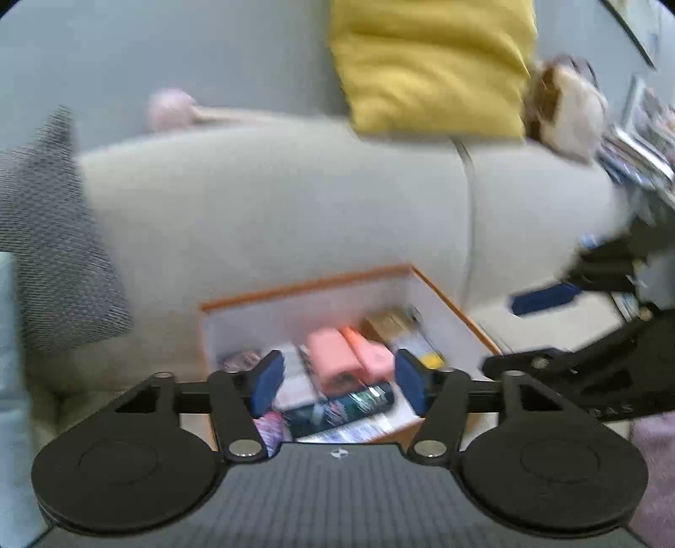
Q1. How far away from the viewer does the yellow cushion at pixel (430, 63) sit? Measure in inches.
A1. Roughly 14.6 inches

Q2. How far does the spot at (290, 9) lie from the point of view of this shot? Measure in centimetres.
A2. Roughly 35.5 centimetres

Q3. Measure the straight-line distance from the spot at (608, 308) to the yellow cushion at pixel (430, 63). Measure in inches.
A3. Roughly 26.3 inches

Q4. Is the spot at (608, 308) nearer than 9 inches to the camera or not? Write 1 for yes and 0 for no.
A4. 0

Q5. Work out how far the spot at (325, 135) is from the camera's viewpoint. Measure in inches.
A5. Roughly 15.2 inches

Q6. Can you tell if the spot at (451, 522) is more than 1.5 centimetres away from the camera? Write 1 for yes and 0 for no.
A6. 1

